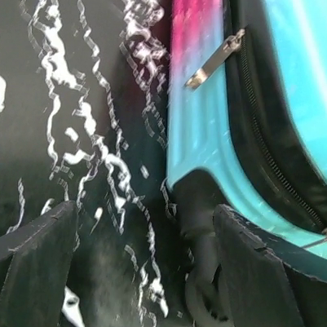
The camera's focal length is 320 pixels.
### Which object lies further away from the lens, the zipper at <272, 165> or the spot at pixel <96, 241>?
The spot at pixel <96, 241>

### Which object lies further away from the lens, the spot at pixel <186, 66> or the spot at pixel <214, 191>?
The spot at pixel <186, 66>

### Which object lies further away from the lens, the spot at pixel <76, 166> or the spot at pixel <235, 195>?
The spot at pixel <76, 166>

